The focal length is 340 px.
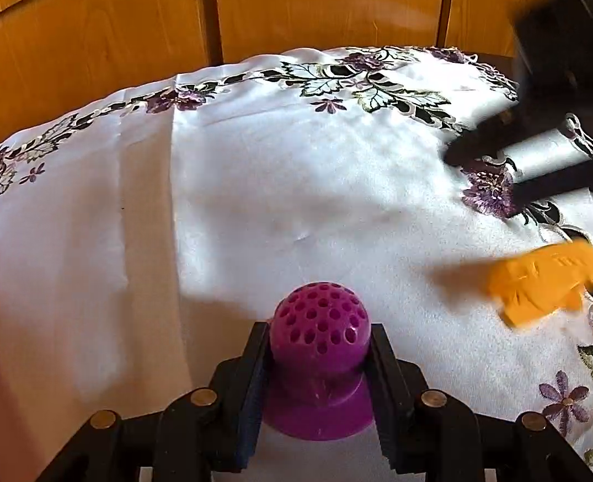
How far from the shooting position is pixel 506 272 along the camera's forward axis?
0.138 m

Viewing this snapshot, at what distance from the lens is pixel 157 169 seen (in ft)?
0.681

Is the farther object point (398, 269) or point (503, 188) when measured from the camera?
point (503, 188)

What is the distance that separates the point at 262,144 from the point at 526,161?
0.665 ft

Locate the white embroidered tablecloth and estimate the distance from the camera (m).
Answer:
[264, 202], 0.184 m

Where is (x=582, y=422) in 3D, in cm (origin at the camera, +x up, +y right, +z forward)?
(-7.5, 11.7, 8.7)

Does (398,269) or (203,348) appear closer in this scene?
(203,348)

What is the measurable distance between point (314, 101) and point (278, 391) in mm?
240

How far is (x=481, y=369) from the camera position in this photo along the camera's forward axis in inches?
4.47

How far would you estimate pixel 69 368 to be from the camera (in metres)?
0.112

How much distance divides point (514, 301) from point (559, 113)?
8.9cm

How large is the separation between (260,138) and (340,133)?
5.8 cm

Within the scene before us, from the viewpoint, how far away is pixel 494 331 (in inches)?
4.91

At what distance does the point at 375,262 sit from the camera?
0.155 m

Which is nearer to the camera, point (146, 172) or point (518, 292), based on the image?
point (518, 292)

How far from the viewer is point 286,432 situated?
97 millimetres

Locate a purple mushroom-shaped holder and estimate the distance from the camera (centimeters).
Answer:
[319, 329], 9.6 centimeters

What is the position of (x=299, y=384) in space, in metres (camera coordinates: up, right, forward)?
(-0.042, 0.000, 0.094)

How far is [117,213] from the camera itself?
18.0 cm
